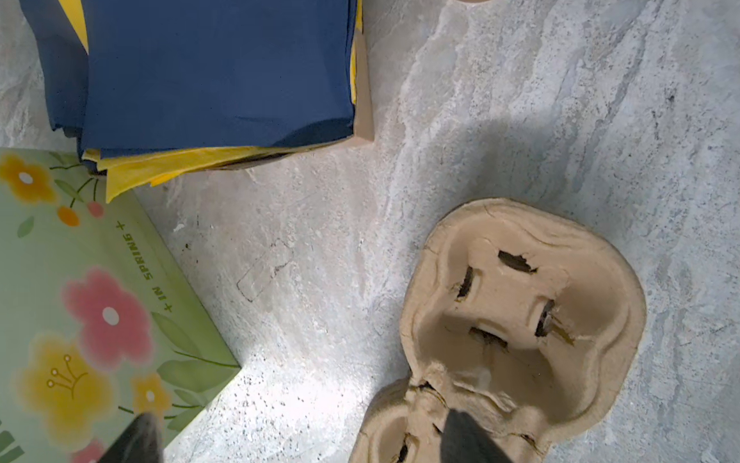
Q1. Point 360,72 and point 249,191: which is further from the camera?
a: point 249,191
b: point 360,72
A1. a

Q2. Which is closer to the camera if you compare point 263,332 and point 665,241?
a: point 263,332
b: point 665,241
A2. b

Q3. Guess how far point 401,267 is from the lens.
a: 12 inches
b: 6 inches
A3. a

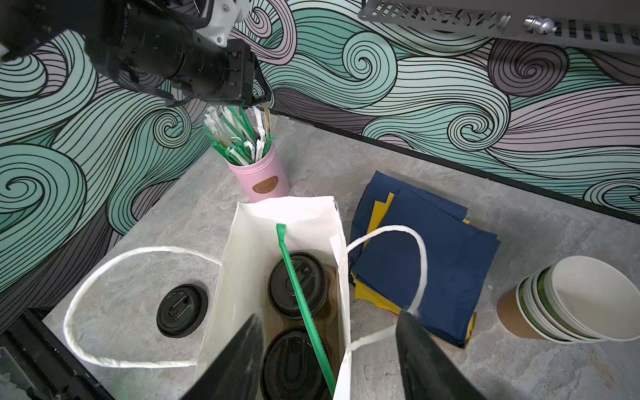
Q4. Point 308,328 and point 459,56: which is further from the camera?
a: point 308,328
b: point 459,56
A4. b

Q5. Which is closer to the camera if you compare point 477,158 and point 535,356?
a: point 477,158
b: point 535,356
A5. b

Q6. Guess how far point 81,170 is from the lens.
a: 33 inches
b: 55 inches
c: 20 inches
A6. c

